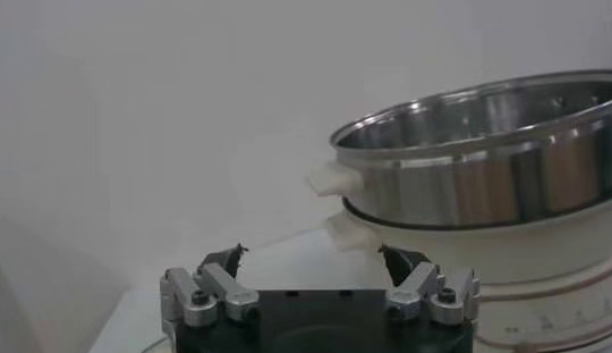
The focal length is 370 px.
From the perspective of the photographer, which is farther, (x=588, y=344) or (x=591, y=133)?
(x=588, y=344)

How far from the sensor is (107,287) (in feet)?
2.294

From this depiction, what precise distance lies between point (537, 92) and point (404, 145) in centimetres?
16.7

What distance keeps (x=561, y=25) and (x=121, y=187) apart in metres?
0.917

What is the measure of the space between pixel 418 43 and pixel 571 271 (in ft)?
1.741

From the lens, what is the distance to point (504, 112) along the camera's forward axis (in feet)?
1.585

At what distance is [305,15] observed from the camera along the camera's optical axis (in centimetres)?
65.7

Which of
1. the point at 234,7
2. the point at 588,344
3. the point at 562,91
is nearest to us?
the point at 588,344

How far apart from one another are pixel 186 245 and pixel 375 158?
510 mm

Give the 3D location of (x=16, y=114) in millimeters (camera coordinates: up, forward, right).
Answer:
(104, 599, -485)

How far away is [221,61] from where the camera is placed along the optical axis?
25.44 inches

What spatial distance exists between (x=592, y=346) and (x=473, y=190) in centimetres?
15.9

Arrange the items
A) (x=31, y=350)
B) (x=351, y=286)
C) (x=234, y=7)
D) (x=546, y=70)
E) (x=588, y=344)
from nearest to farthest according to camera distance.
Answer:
(x=588, y=344) → (x=351, y=286) → (x=234, y=7) → (x=31, y=350) → (x=546, y=70)

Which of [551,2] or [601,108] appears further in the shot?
[551,2]

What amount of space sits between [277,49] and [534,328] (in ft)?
1.813

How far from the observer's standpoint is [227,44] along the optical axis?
2.105ft

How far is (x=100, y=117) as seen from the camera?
2.057 feet

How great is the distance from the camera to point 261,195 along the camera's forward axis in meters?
0.717

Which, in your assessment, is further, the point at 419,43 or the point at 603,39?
the point at 603,39

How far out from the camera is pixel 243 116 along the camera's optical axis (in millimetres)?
676

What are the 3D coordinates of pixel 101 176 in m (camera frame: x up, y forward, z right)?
(0.000, 0.650, -0.366)

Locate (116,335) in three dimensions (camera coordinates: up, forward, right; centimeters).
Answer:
(-24.2, 56.1, -29.0)

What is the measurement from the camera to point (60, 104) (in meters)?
0.609
